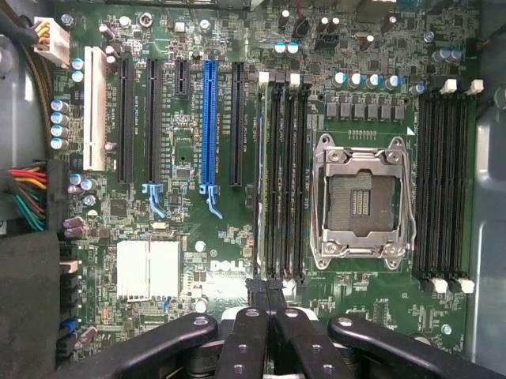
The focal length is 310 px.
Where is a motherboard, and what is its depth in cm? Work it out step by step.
Location: (287, 142)
Endpoints: (70, 180), (471, 179)
Size in pixels = √((471 - 70)² + (180 - 179)²) = 401 px
Actual size ≈ 30.6 cm
Depth = focal length · actual size / size in pixels = 310 · 30.6 / 401 = 23.7 cm
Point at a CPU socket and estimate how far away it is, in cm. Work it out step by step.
Location: (362, 219)
Endpoints: (362, 257), (364, 147)
Size in pixels = √((364 - 362)² + (257 - 147)²) = 110 px
Actual size ≈ 8.4 cm
Depth = focal length · actual size / size in pixels = 310 · 8.4 / 110 = 23.7 cm
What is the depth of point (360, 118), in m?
0.23
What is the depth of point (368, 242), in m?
0.24
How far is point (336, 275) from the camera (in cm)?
24.1
